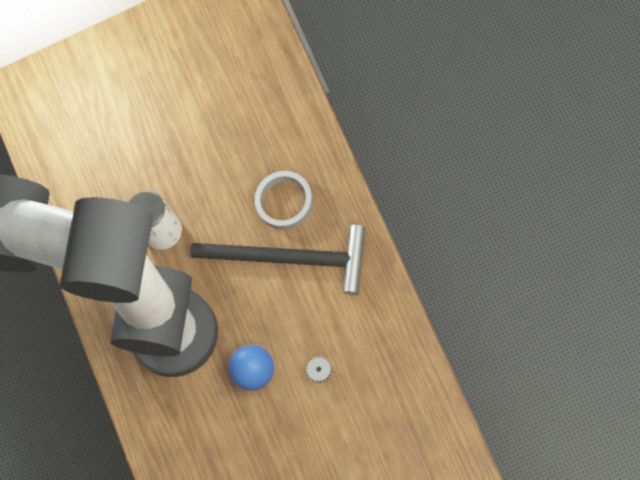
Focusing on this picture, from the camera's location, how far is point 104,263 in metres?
2.51

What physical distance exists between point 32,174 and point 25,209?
1.587 ft

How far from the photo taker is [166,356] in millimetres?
3001

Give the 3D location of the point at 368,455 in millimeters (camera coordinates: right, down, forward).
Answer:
(76, 337, 2936)

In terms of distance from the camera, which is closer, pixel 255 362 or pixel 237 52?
pixel 255 362

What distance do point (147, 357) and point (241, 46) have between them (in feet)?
1.84

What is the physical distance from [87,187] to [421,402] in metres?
0.68

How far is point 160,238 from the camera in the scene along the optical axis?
303.3 cm

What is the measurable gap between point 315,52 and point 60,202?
0.93 m

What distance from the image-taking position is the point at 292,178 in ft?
10.07

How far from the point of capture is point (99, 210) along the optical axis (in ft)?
8.32

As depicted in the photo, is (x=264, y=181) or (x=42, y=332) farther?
(x=42, y=332)

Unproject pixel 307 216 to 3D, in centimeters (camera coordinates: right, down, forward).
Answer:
(-2.0, -3.8, 305.8)

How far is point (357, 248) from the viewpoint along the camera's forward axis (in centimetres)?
300.9

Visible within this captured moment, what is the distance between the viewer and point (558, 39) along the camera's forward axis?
3.83 metres

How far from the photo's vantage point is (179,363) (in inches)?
117.86

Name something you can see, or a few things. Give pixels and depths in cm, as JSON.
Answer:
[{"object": "can", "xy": [162, 221], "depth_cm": 298.7}, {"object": "ball", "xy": [251, 367], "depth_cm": 293.4}]
